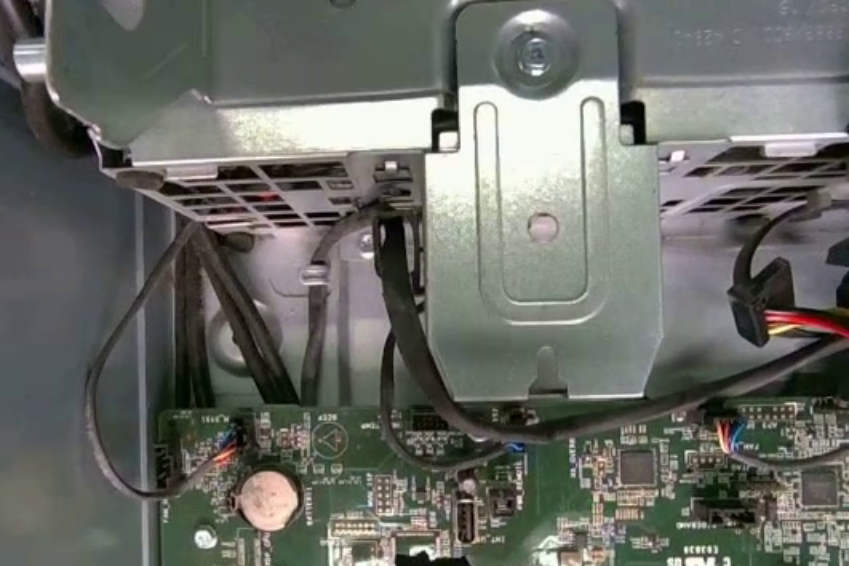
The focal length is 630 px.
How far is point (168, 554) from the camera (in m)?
0.218
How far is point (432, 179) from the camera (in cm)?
13.3
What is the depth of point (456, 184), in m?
0.132
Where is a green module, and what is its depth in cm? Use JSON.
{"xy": [633, 533], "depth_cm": 20.8}
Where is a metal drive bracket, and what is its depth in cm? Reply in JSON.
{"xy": [541, 205], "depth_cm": 13.1}
